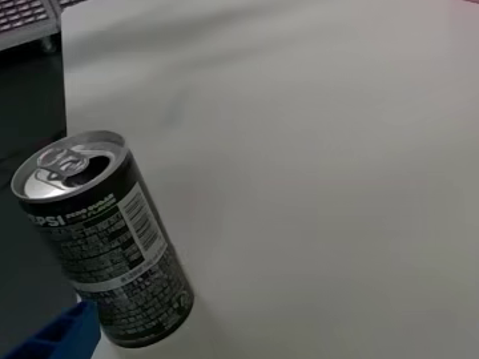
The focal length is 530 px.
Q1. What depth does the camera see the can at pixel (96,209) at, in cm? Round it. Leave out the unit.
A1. 22

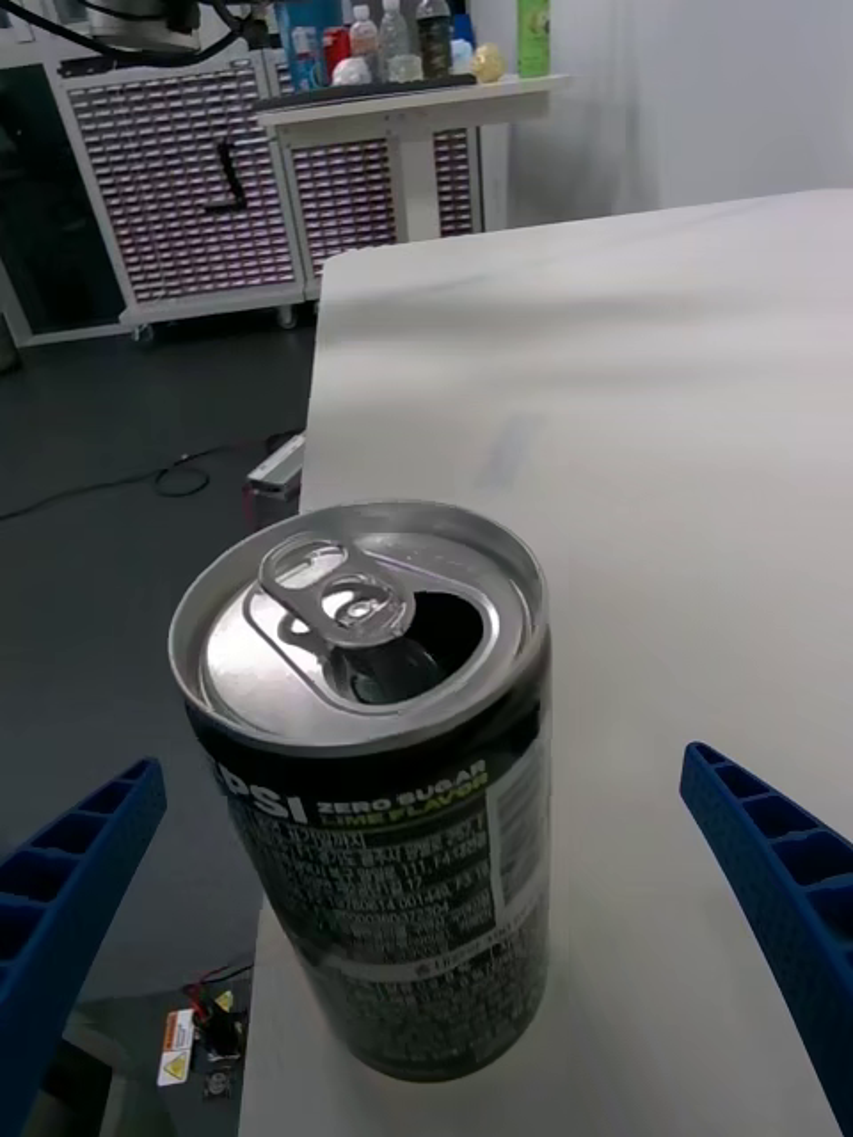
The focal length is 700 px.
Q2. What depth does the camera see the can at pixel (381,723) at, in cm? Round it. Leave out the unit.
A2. 8

